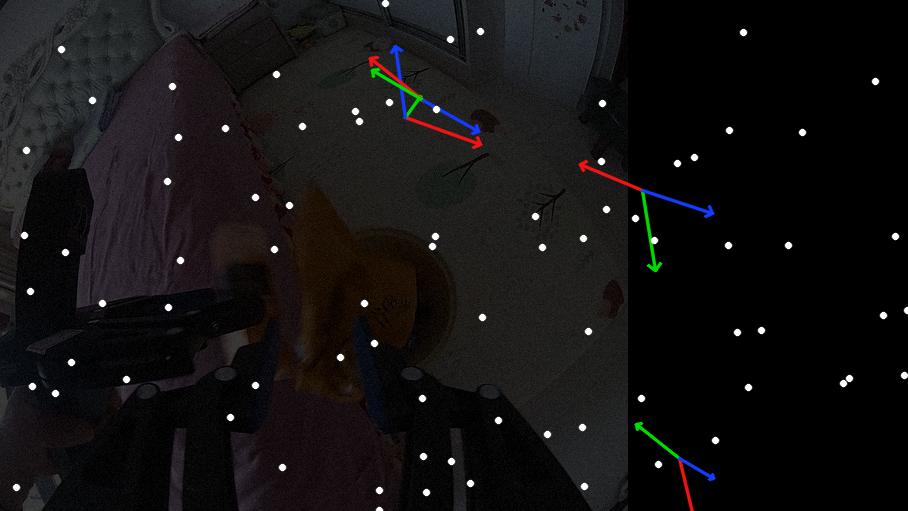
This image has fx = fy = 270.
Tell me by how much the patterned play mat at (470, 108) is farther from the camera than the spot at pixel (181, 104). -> 9.9 in
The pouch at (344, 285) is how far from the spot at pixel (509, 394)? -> 28.6 in
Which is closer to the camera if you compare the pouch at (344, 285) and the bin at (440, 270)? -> the pouch
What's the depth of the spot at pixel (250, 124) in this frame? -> 46.7 in
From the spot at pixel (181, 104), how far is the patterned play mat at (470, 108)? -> 38.5 in
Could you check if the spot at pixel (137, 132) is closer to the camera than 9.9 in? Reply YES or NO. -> NO
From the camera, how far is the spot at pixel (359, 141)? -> 35.9 in
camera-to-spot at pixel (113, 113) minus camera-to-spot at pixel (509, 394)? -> 19.2 in
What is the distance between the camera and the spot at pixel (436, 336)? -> 18.1 in
